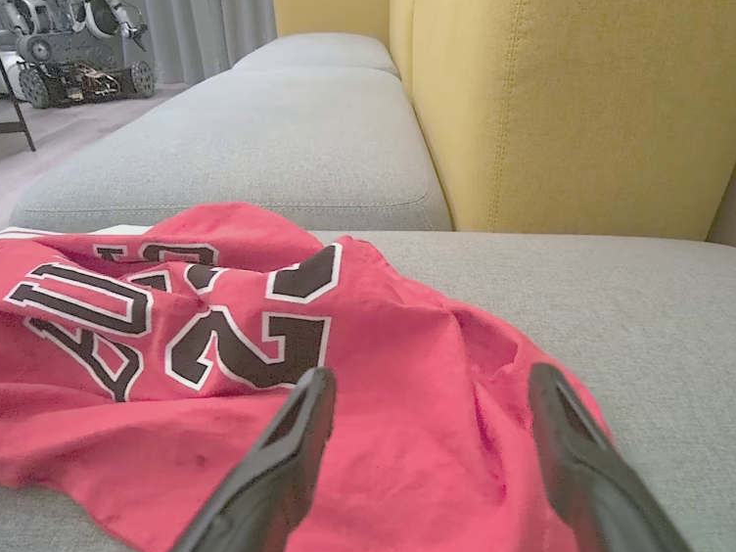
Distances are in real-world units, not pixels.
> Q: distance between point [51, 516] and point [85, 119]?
Around 291.0 centimeters.
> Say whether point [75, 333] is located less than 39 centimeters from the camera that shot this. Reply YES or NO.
YES.
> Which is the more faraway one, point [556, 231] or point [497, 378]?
Point [556, 231].
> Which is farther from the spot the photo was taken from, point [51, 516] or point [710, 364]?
Point [710, 364].
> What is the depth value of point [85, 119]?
Around 266.2 centimeters.
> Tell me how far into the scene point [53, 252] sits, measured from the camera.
Around 25.1 centimeters.
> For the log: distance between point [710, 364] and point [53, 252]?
Around 34.9 centimeters.
